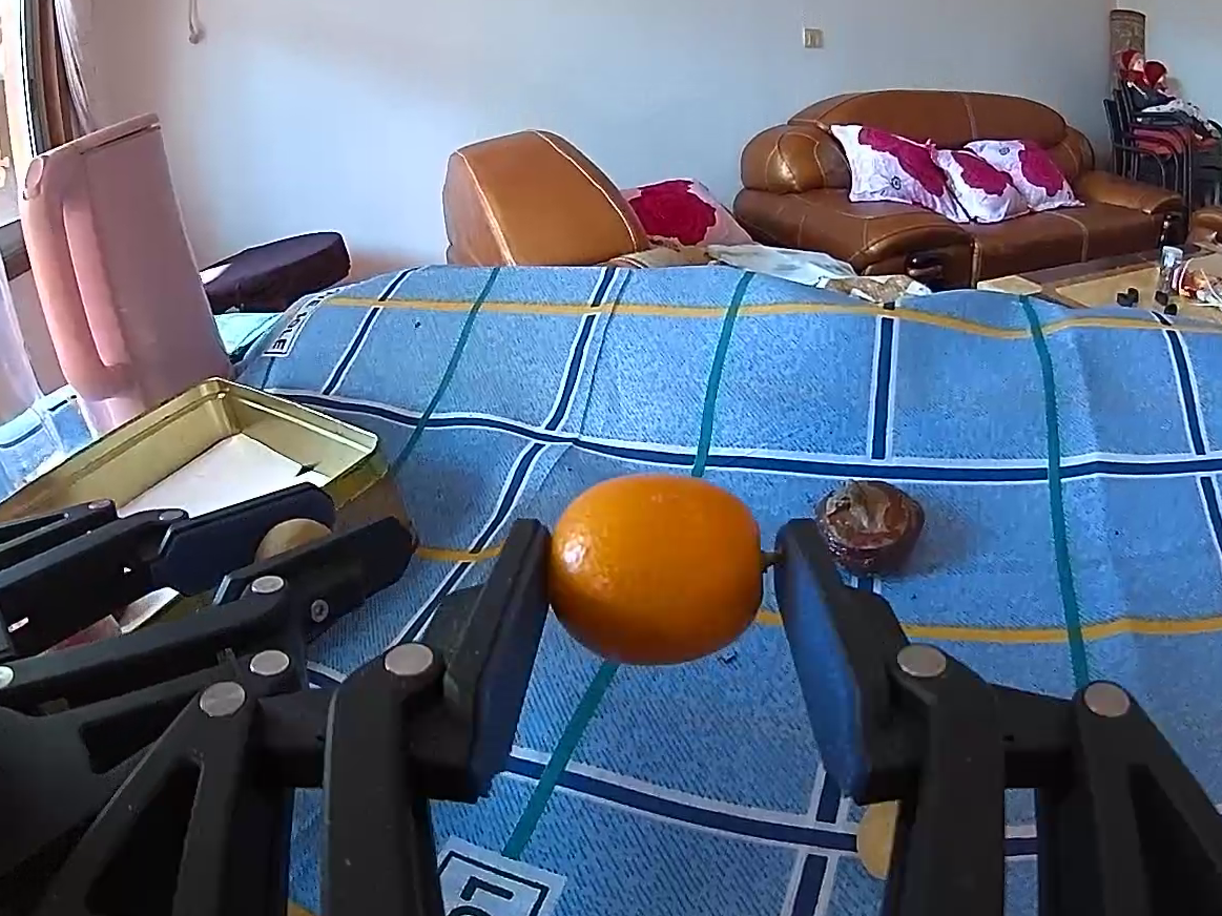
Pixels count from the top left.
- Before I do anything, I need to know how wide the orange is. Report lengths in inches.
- 1.5 inches
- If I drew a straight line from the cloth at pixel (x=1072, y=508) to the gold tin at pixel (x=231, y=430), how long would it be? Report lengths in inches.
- 17.9 inches
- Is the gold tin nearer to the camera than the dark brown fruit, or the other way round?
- the dark brown fruit
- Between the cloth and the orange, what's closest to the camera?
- the orange
